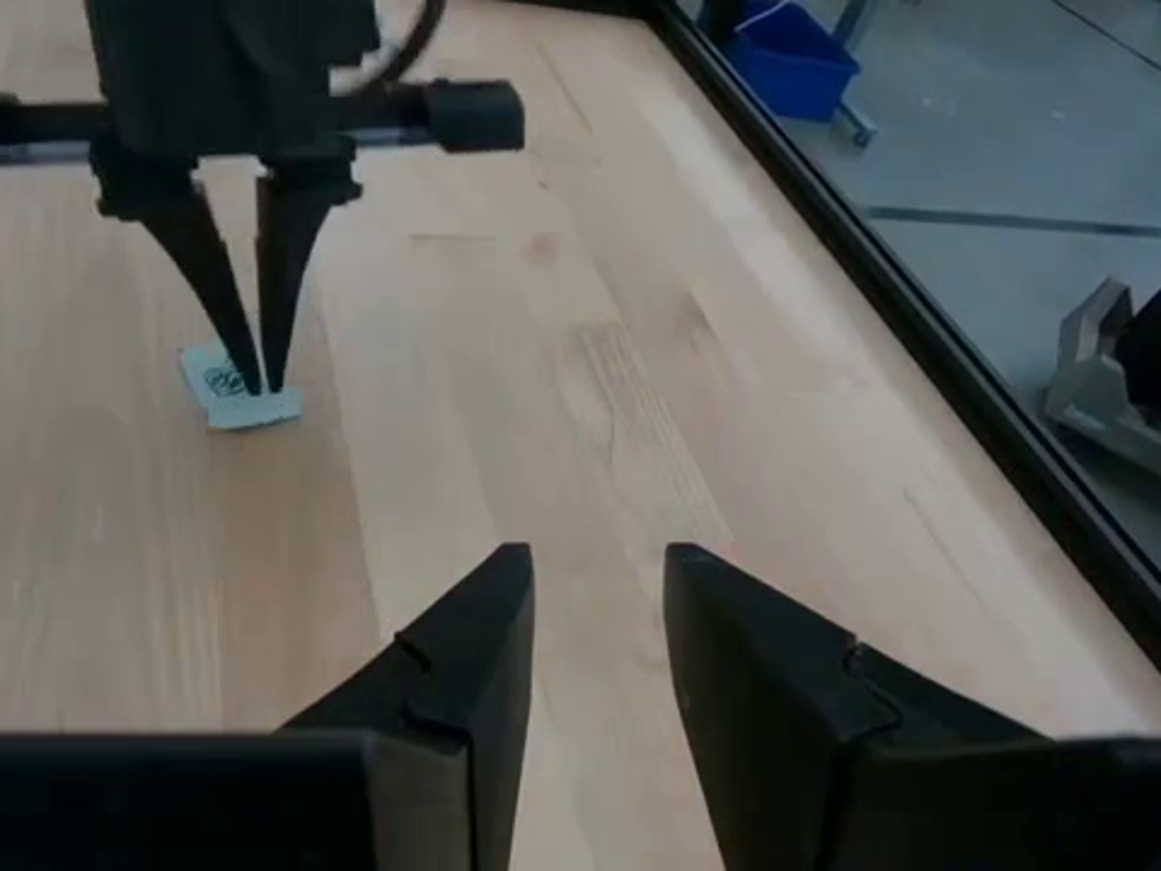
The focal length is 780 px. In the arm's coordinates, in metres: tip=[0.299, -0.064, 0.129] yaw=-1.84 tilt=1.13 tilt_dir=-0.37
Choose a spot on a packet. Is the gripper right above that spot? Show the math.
Packet: at (243, 388)
Going straight down, the gripper lands at: (454, 860)
Offset right in the image ≈ -0.090 m
Offset up in the image ≈ 0.153 m
Image right, in the arm's axes = (cos(yaw), sin(yaw)) = (cos(-1.84), sin(-1.84)) = (-0.266, -0.964)
Image up, in the arm's axes = (-sin(yaw), cos(yaw)) = (0.964, -0.266)
Move = offset right × image right + offset up × image up = -0.090 × (-0.266, -0.964) + 0.153 × (0.964, -0.266) = (0.171, 0.046) m
Goal = tip + move = (0.299, -0.064) + (0.171, 0.046) = (0.470, -0.018) m
Length of the move = √(0.171² + 0.046²) = 0.177 m
Lined up (within 0.02 m)? 0.177 ≥ 0.02, so no
